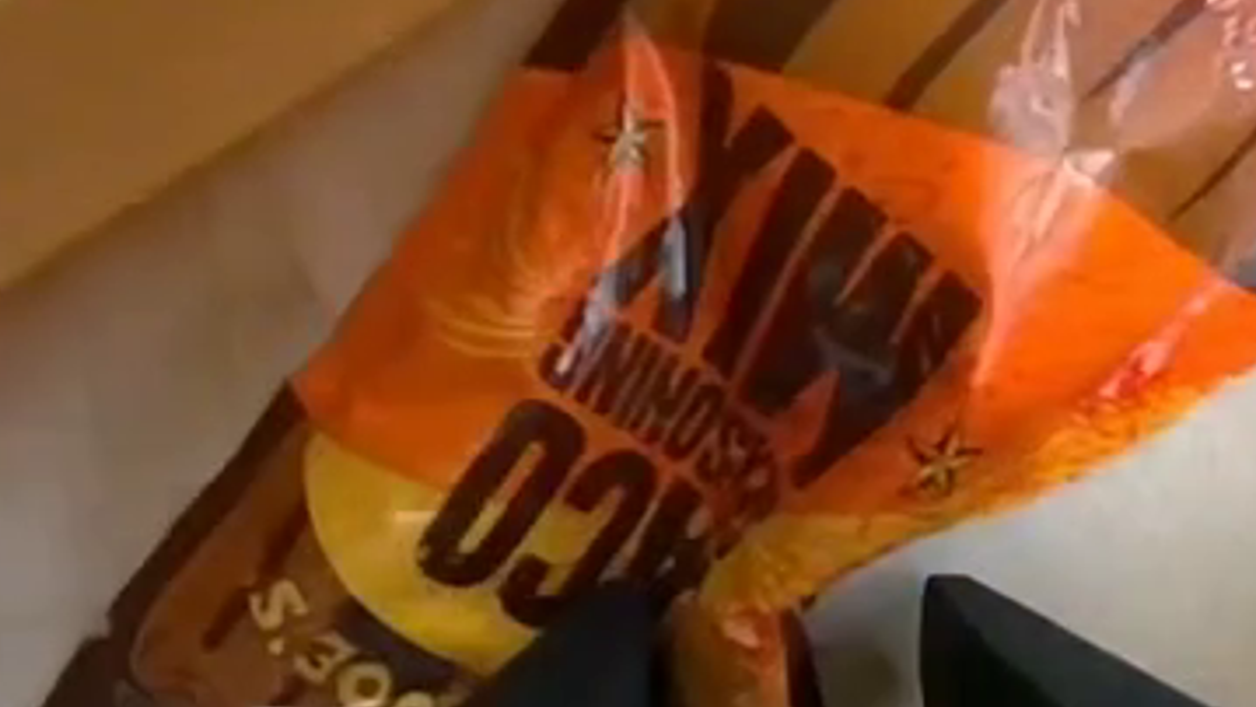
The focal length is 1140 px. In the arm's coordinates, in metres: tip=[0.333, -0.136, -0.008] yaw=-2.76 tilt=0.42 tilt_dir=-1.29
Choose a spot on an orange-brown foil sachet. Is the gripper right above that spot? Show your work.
Orange-brown foil sachet: pixel (743, 369)
Going straight down, the gripper lands at: (775, 627)
Offset right in the picture ≈ -0.005 m
Offset up in the picture ≈ 0.022 m
Picture right, in the arm's axes = (cos(yaw), sin(yaw)) = (cos(-2.76), sin(-2.76)) = (-0.928, -0.372)
Picture up, in the arm's axes = (-sin(yaw), cos(yaw)) = (0.372, -0.928)
Move = offset right × picture right + offset up × picture up = -0.005 × (-0.928, -0.372) + 0.022 × (0.372, -0.928) = (0.013, -0.019) m
New position = tip + move = (0.333, -0.136) + (0.013, -0.019) = (0.346, -0.155) m
Distance to move = √(0.013² + (-0.019)²) = 0.023 m
Lined up (within 0.02 m)? 0.023 ≥ 0.02, so no
